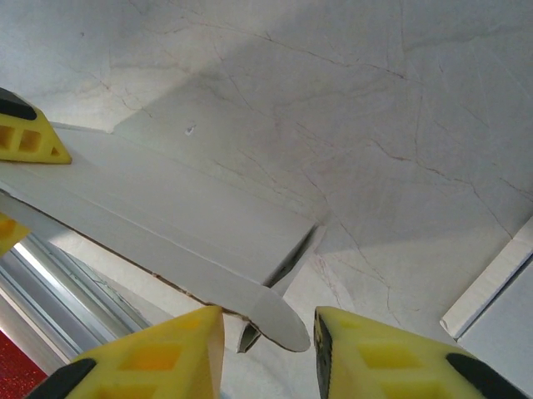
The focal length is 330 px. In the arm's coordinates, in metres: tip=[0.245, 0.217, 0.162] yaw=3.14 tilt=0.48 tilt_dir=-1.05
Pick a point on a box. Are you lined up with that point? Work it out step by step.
Box: at (180, 237)
Spot straight below the gripper: (281, 302)
Error right in the image: about -0.048 m
Error up in the image: about 0.018 m
Image right, in the arm's axes = (cos(yaw), sin(yaw)) = (cos(3.14), sin(3.14)) = (-1.000, 0.002)
Image up, in the arm's axes = (-sin(yaw), cos(yaw)) = (-0.002, -1.000)
Move = error right * image right + error up * image up = -0.048 * (-1.000, 0.002) + 0.018 * (-0.002, -1.000) = (0.048, -0.018) m
Target = tip + move = (0.245, 0.217) + (0.048, -0.018) = (0.293, 0.199) m
Distance to move = sqrt(0.048^2 + (-0.018)^2) = 0.051 m
Lined up (within 0.02 m)? 0.051 >= 0.02, so no
